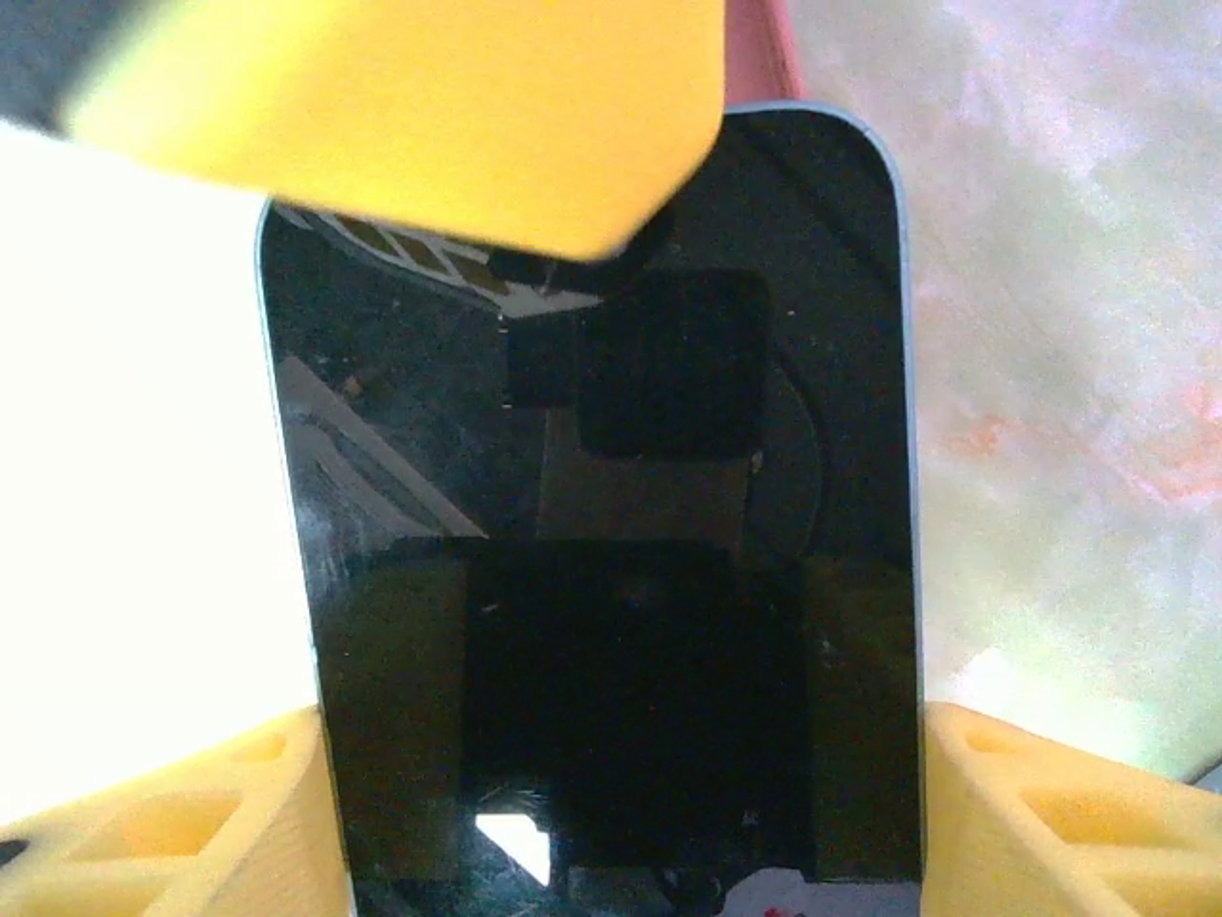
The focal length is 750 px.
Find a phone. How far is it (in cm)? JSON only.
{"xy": [604, 497], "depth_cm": 8.3}
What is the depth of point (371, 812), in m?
0.086
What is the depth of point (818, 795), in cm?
8.5
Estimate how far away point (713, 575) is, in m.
0.084
